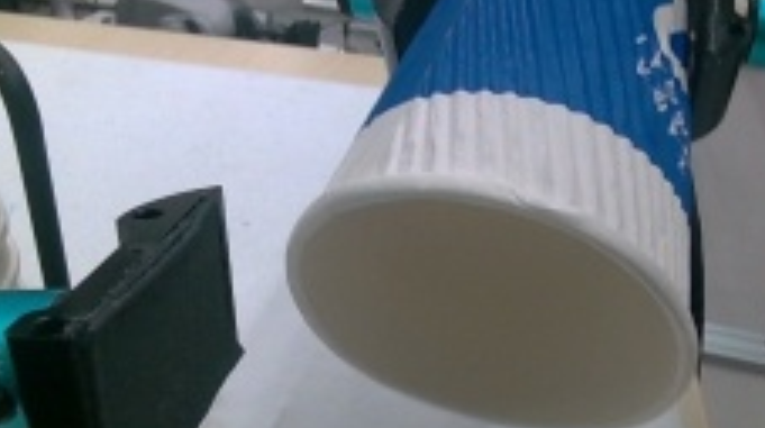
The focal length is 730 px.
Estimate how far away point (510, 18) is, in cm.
13.0
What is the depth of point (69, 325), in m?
0.069
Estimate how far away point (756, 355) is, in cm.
124.9
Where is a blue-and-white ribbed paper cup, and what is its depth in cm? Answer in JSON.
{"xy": [490, 240], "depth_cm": 10.1}
